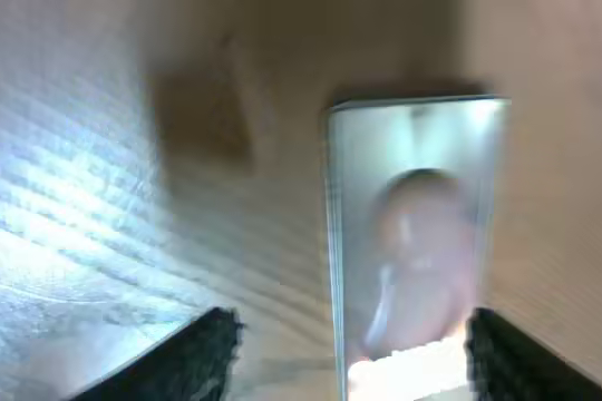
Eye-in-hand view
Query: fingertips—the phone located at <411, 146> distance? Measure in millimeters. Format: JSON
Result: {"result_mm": 77}
